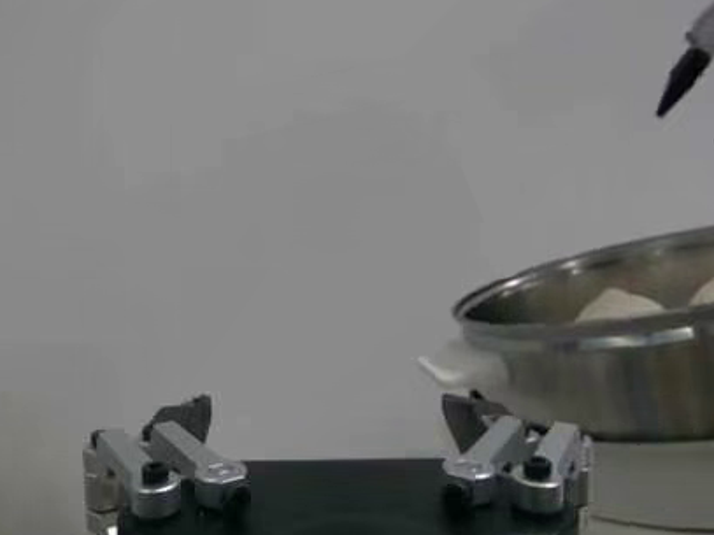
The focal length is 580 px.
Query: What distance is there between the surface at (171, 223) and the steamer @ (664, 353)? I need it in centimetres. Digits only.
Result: 54.4
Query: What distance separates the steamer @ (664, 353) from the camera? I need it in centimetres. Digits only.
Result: 32.7
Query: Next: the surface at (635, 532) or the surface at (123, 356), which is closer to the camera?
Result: surface at (635, 532)
